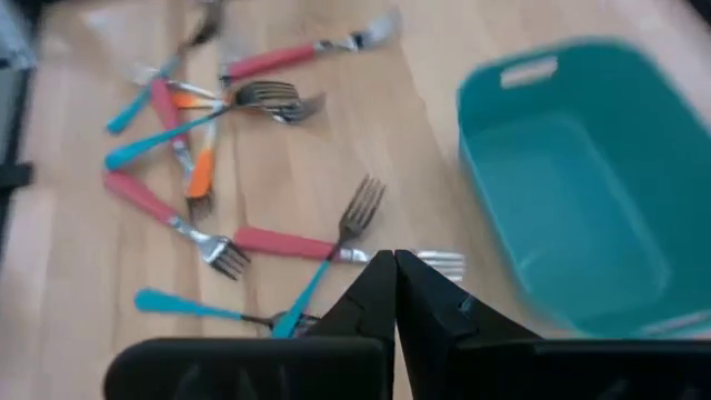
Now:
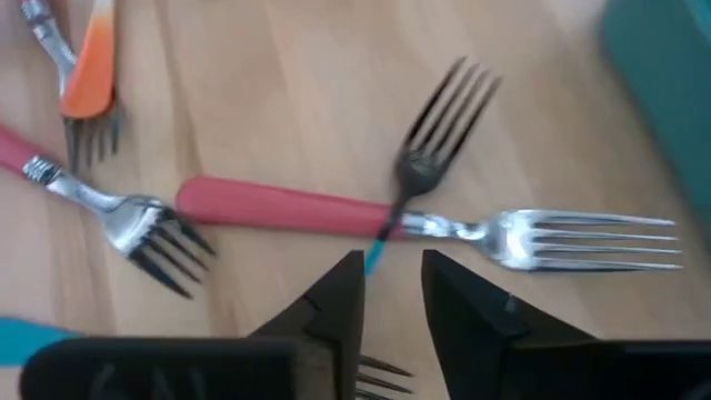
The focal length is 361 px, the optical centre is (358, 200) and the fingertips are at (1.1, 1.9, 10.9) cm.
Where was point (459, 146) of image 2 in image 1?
[371, 215]
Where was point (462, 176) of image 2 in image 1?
[376, 229]
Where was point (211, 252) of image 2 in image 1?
[249, 263]
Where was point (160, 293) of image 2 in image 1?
[223, 281]
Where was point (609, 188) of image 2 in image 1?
[457, 235]
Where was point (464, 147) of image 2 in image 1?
[374, 216]
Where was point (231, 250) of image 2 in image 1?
[258, 262]
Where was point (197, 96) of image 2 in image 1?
[248, 187]
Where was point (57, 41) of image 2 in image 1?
[187, 161]
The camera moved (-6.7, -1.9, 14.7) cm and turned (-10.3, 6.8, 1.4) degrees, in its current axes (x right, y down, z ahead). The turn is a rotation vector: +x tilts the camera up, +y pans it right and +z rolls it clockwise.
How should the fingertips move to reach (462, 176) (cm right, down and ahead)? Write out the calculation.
In image 1: (376, 229)
Lens distortion: small
With the camera's turn undone = (376, 229) rotated by (10.3, -6.8, -1.4) degrees = (333, 164)
Disparity in x = 333 - 462 = -129 px
Pixels from centre = 333 - 358 = -25 px
Depth = (focal length * move right - pixels from centre * move ahead) / disparity = (361 * (-6.7) - (-25) * 14.7) / (-129) = (-2418.7 - (-367.5)) / (-129) = -2051.2 / (-129) = 15.9 cm
Right of the camera = (x - centre x) * depth / focal length = (462 - 358) * 15.9 / 361 = 4.6 cm
Down from the camera = (y - centre y) * depth / focal length = (176 - 200) * 15.9 / 361 = -1.1 cm
From the fingertips = (right, down, depth) - fingertips = (4.6, -1.1, 15.9) - (1.1, 1.9, 10.9) = (3.5, -3.0, 5.0) cm
Would closing now pinch that exact spot? no
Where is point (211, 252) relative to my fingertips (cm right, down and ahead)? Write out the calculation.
In image 1: (249, 263)
Lens distortion: small
With the camera's turn undone = (249, 263) rotated by (10.3, -6.8, -1.4) degrees = (203, 202)
Disparity in y = 202 - 252 = -50 px
Pixels from centre = 202 - 200 = 2 px
Depth = (focal length * move down - pixels from centre * move ahead) / disparity = (361 * (-1.9) - 2 * 14.7) / (-50) = (-685.9 - 29.4) / (-50) = -715.3 / (-50) = 14.3 cm
Right of the camera = (x - centre x) * depth / focal length = (211 - 358) * 14.3 / 361 = -5.8 cm
Down from the camera = (y - centre y) * depth / focal length = (252 - 200) * 14.3 / 361 = 2.1 cm
From the fingertips = (right, down, depth) - fingertips = (-5.8, 2.1, 14.3) - (1.1, 1.9, 10.9) = (-6.9, 0.2, 3.4) cm
Would closing now pinch that exact spot? no
